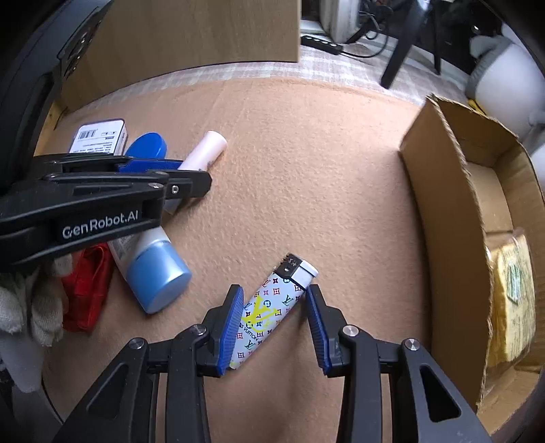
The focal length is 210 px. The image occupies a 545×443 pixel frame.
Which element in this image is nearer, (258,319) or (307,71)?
(258,319)

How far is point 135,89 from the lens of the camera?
0.226 metres

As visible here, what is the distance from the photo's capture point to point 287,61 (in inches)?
7.88

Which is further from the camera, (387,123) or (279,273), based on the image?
(387,123)

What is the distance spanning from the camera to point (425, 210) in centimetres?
12.3

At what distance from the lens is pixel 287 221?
0.144 metres

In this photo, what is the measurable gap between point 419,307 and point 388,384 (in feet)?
0.198

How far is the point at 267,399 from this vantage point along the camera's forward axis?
0.113 meters

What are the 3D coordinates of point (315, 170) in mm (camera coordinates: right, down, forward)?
(32, -50, 152)

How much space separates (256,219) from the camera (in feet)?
0.479

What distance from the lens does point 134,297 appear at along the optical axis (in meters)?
0.138

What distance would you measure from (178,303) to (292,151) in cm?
14.4

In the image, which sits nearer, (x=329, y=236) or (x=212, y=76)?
(x=329, y=236)

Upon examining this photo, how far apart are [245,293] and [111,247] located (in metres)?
0.108

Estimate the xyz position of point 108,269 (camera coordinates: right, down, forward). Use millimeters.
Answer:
(-138, 28, 135)

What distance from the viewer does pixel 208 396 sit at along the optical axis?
0.115 meters

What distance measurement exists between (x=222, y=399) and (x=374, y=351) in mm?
117

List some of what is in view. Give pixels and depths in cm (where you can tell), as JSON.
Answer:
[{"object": "patterned lighter", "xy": [269, 307], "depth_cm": 11.7}, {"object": "open cardboard box", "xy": [443, 191], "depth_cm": 9.8}, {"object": "blue-capped white tube", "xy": [153, 273], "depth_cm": 11.3}, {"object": "yellow packet", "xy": [511, 290]}]
